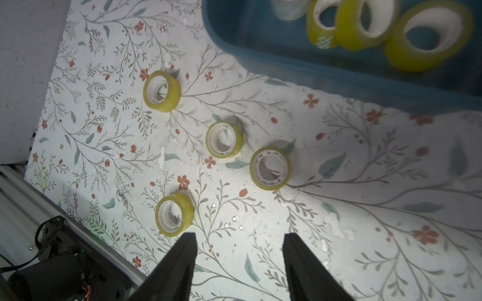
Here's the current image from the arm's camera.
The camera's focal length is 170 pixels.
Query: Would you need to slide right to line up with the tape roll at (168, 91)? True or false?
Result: False.
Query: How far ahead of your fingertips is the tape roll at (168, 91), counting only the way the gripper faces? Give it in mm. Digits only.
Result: 163
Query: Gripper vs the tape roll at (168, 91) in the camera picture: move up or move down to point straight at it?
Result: up
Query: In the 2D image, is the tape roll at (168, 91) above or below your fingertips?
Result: Above.
